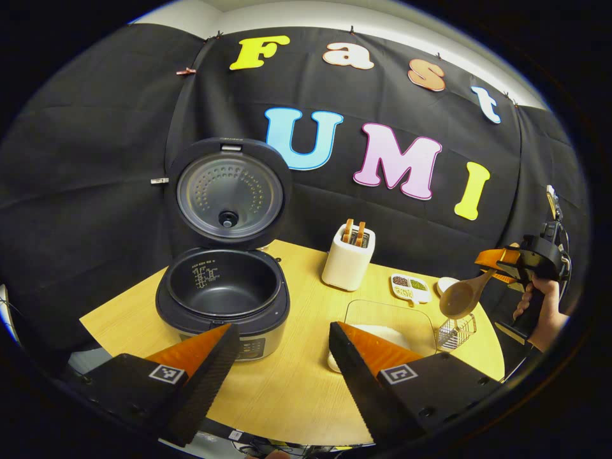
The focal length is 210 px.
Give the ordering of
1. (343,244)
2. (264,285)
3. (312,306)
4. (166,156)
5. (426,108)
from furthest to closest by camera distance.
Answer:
(166,156)
(426,108)
(343,244)
(312,306)
(264,285)

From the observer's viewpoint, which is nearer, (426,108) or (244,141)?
(244,141)

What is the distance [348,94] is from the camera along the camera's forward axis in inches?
26.88

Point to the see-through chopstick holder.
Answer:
(456,332)

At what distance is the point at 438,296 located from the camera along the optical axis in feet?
1.975

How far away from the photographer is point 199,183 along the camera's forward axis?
33.2cm

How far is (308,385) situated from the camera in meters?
0.267

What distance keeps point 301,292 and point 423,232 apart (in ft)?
2.044

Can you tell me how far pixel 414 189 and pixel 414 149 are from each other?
0.631 ft

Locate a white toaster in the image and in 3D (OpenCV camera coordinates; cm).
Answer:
(348,257), at (12.0, 8.9, 55.7)

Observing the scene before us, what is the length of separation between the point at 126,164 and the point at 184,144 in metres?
0.339

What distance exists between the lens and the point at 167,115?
0.695 meters

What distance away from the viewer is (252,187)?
360mm

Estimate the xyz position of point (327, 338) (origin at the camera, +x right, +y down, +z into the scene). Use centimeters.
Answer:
(5.6, 27.8, 39.7)

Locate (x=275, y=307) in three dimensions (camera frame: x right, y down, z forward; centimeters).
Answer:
(-4.5, 13.8, 29.3)

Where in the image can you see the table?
(292, 389)

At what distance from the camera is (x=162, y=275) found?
1.585 feet

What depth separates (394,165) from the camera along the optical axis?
2.460ft

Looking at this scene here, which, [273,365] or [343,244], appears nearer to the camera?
[273,365]

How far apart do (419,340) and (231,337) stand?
49.6 cm

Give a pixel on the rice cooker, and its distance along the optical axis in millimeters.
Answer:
(224, 299), 406 millimeters
